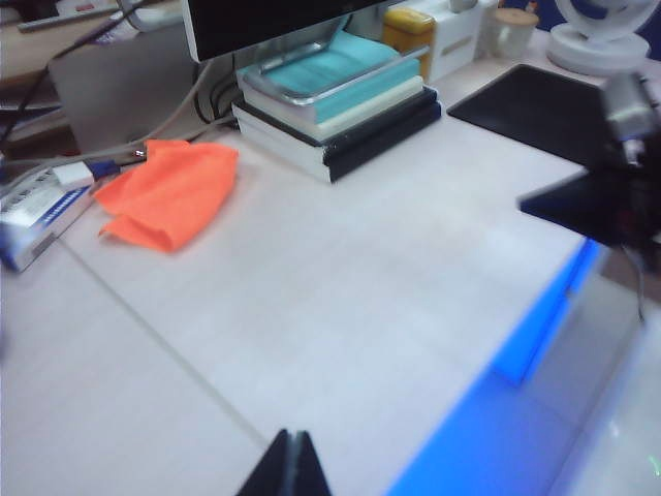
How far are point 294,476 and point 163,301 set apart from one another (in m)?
0.476

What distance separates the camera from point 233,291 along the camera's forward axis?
0.531 metres

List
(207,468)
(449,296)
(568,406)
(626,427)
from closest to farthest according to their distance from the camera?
1. (207,468)
2. (626,427)
3. (449,296)
4. (568,406)

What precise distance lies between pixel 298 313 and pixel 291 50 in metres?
0.500

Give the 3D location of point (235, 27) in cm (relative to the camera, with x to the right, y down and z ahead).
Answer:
(-12.5, -26.8, 56.9)

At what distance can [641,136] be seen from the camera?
0.347 metres

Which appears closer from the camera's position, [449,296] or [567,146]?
[449,296]

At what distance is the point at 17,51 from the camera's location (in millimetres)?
685

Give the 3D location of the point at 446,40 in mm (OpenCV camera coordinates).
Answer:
(209, -406, 916)

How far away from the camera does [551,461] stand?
1152 millimetres

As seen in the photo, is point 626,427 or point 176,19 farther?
point 176,19

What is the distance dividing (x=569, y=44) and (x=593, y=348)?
87.1 cm

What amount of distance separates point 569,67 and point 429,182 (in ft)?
1.883

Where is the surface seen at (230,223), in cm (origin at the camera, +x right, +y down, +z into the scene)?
(-14.4, -3.4, 62.1)

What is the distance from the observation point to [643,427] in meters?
0.438

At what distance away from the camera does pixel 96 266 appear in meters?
0.558

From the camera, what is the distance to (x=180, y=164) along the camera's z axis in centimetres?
64.7

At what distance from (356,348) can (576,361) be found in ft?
3.736

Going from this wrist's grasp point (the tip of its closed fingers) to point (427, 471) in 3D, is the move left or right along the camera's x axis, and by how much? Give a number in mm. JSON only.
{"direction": "right", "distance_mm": 86}

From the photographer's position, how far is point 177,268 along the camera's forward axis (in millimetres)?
558

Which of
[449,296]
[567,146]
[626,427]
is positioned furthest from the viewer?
[567,146]

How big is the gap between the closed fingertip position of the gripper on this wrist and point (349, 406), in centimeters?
35.3

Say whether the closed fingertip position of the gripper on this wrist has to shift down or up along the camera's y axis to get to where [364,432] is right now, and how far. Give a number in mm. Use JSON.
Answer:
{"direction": "down", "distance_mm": 123}

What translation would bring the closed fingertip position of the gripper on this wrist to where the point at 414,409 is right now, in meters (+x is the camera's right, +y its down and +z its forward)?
(0.078, 0.109, 0.335)

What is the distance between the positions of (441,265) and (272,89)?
36.0 centimetres

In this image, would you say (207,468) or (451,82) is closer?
(207,468)

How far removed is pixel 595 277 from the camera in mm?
1621
